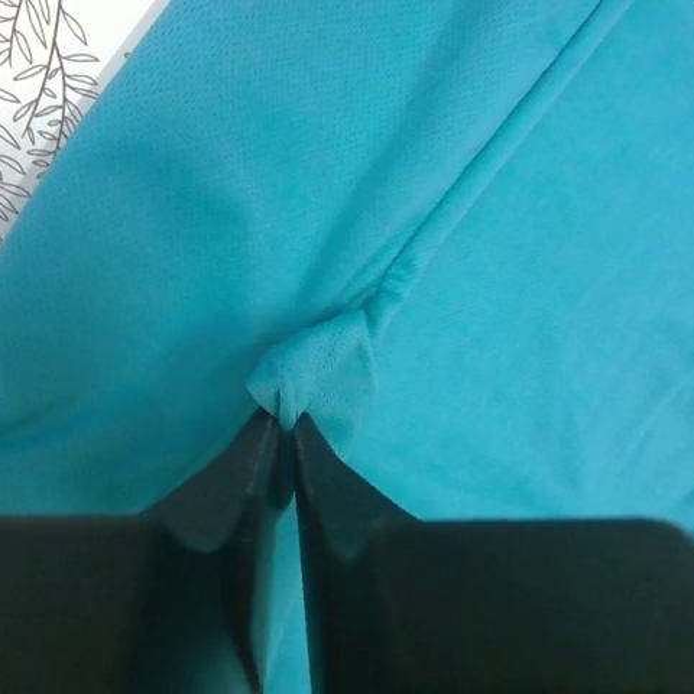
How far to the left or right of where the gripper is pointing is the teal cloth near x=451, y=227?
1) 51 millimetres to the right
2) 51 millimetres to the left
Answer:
1
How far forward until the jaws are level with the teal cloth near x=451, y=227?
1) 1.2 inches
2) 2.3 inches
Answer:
2
